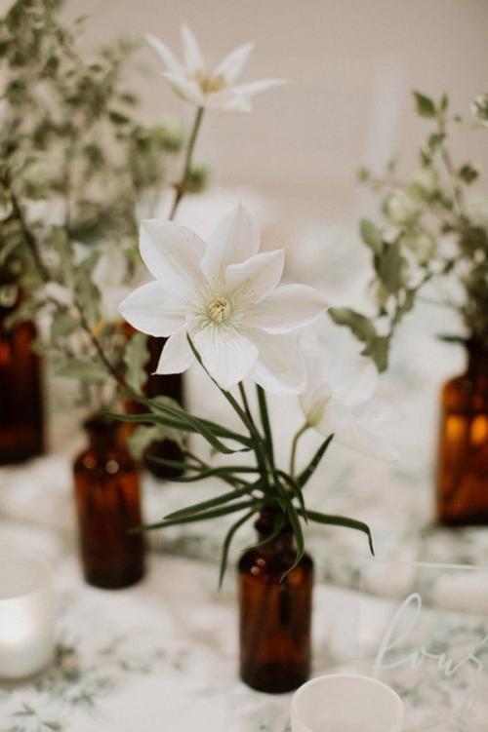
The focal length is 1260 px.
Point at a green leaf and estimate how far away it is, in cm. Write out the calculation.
Location: (177, 421)
Edges: (107, 412), (248, 439)
Size in the image = √((248 - 107)² + (439 - 412)²) = 144 px
Real size ≈ 6.7 cm
Depth = focal length × real size / size in the image = 1260 × 6.7 / 144 = 58.6 cm
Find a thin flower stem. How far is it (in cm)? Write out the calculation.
Location: (186, 164)
Edges: (172, 220), (201, 107)
Size in the image = √((201 - 172)² + (220 - 107)²) = 117 px
Real size ≈ 6.3 cm
Depth = focal length × real size / size in the image = 1260 × 6.3 / 117 = 67.8 cm
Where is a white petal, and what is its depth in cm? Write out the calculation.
Location: (230, 244)
Edges: (208, 279), (249, 214)
Size in the image = √((249 - 208)² + (279 - 214)²) = 77 px
Real size ≈ 3.3 cm
Depth = focal length × real size / size in the image = 1260 × 3.3 / 77 = 54.0 cm
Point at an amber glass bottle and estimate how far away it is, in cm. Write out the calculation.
Location: (274, 611)
Edges: (272, 512), (276, 691)
Size in the image = √((276 - 272)² + (691 - 512)²) = 179 px
Real size ≈ 9.2 cm
Depth = focal length × real size / size in the image = 1260 × 9.2 / 179 = 64.8 cm
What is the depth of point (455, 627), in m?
0.691
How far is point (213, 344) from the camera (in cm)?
53.7
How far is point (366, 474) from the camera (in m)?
0.849
